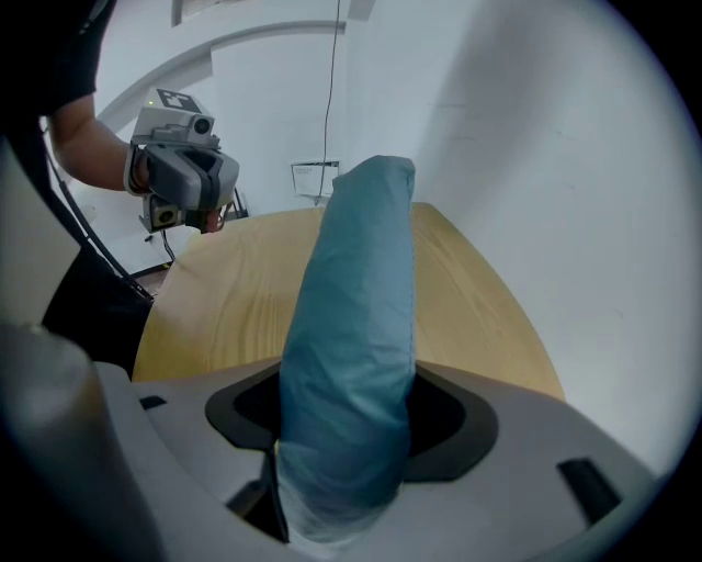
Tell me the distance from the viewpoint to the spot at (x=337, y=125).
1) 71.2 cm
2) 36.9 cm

1

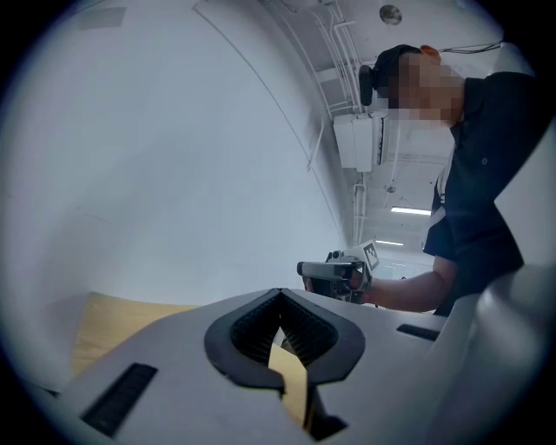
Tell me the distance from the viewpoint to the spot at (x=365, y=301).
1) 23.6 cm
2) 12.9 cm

1

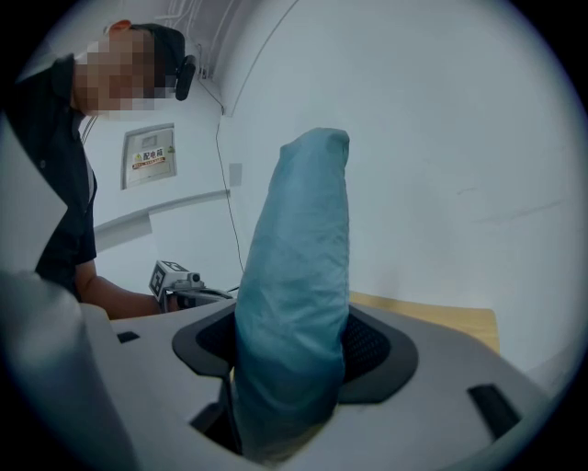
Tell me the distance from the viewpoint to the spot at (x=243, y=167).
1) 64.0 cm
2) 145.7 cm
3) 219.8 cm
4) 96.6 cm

4

